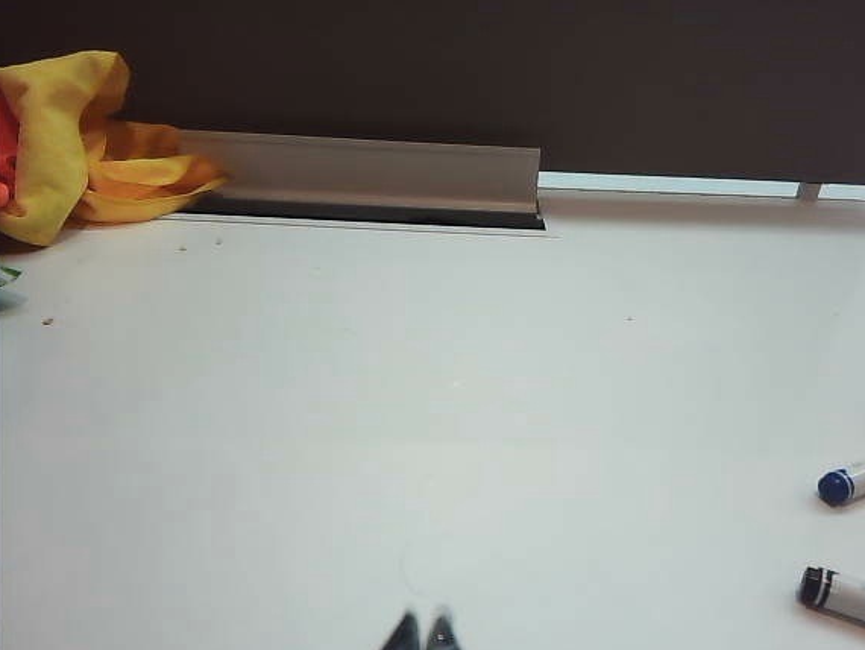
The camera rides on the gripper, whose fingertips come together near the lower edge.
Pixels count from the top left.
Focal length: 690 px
**Which way is the blue-capped white marker at pixel <853, 482>, left or right of the gripper jaws?**
right

**Distance from the jaw tips to the blue-capped white marker at pixel <853, 482> along the approach axis (meters)?**
0.21

